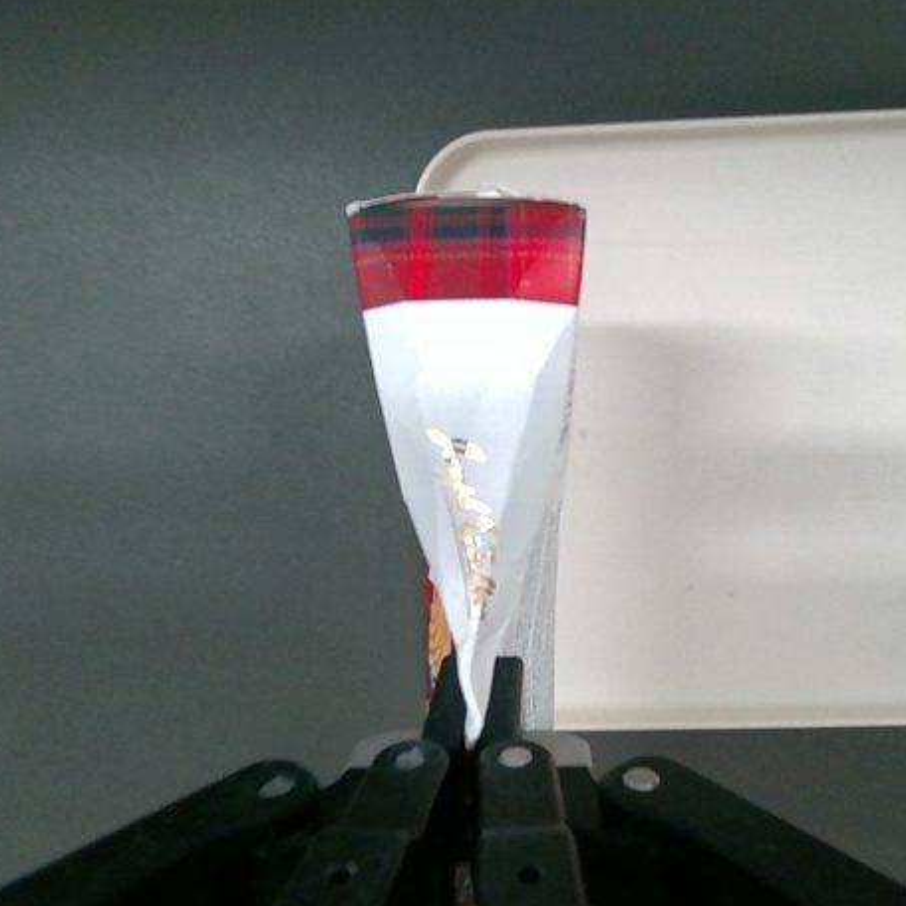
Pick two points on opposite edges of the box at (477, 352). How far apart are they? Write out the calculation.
Real span: about 8.8 cm
Endpoints: (463, 191), (505, 652)
Span in pixels = sqrt((505 - 463)^2 + (652 - 191)^2) = 463 px
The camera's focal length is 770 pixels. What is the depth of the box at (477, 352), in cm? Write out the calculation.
Depth = focal length * real span / span in pixels = 770 * 8.8 / 463 = 14.6 cm
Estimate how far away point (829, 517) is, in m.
0.34
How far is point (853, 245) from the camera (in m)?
0.32
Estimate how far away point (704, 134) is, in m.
0.32
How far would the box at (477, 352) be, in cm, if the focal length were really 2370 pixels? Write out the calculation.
Depth = focal length * real span / span in pixels = 2370 * 8.8 / 463 = 45.0 cm
